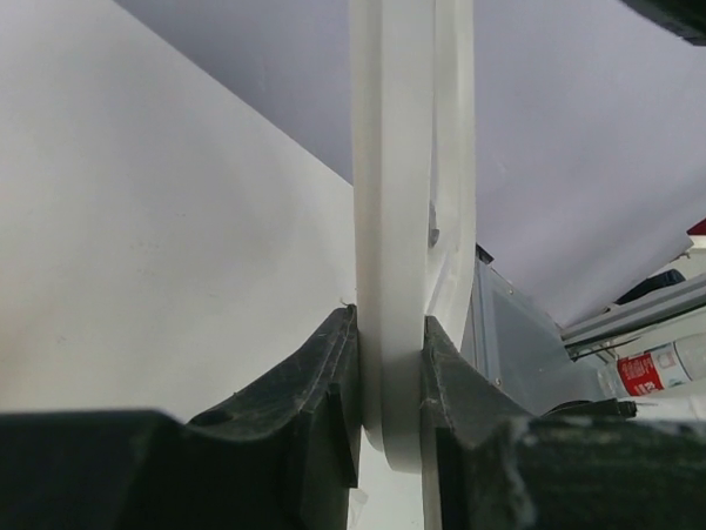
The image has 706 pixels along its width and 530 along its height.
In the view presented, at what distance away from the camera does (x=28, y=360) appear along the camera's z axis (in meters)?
0.262

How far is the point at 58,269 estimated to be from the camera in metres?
0.291

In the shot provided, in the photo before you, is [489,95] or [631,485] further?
[489,95]

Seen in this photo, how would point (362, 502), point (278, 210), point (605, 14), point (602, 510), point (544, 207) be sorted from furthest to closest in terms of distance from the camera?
point (544, 207) → point (605, 14) → point (278, 210) → point (362, 502) → point (602, 510)

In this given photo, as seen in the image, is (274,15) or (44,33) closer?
(44,33)

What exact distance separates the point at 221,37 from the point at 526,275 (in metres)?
0.491

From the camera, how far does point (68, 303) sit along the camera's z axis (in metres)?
0.287

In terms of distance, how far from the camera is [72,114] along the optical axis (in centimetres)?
33.9

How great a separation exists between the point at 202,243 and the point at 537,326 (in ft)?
1.667

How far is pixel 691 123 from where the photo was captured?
552 millimetres

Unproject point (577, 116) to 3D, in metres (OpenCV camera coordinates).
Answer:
(0.250, -0.165, 0.542)

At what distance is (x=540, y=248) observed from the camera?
682 millimetres

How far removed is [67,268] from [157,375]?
76 millimetres

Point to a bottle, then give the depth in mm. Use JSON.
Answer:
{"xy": [685, 360], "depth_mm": 699}

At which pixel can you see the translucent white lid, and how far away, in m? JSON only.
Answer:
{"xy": [411, 153], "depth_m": 0.101}

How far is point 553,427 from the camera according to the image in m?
0.032

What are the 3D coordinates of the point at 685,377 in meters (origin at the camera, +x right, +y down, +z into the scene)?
(0.487, 0.166, 0.695)

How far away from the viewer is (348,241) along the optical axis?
1.565ft

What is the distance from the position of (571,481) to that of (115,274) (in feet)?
1.047
